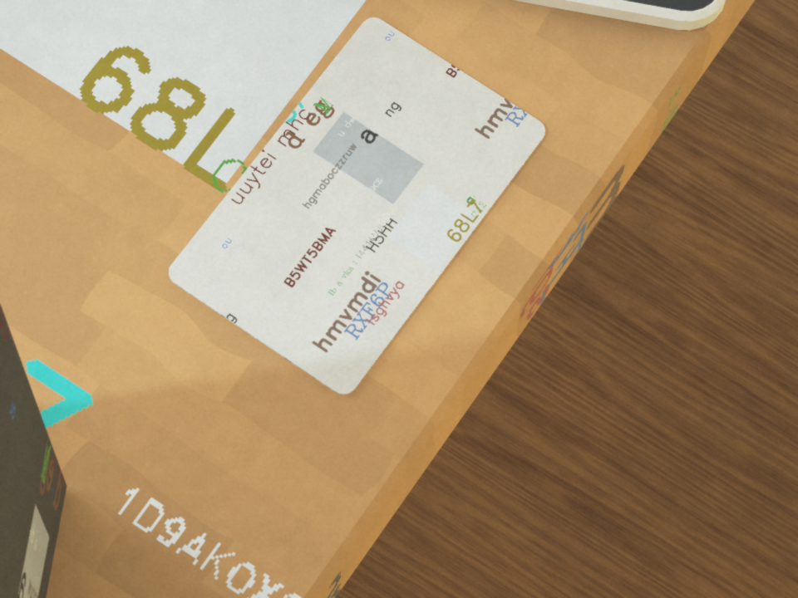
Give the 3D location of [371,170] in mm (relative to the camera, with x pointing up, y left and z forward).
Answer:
(31, 7, 634)

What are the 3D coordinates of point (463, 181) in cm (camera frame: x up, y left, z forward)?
(2.9, -1.6, 63.3)

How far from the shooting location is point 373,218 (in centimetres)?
62.9

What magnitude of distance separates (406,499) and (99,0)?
2.271ft

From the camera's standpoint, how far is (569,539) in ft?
4.294

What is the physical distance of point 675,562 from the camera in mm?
1305

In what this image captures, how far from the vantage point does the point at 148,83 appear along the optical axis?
64.2 cm

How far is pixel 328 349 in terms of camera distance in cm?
61.8

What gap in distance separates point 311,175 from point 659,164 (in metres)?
0.766

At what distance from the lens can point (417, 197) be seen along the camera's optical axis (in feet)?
2.072

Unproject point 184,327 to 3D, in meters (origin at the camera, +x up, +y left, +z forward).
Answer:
(-0.007, 0.051, 0.620)

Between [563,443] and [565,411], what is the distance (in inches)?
0.69

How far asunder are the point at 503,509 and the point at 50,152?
0.707m

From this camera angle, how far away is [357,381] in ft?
2.017

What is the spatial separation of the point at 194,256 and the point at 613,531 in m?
0.714

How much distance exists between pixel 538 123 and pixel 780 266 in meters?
0.742

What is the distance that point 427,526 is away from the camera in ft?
4.298

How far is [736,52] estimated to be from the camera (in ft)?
4.611
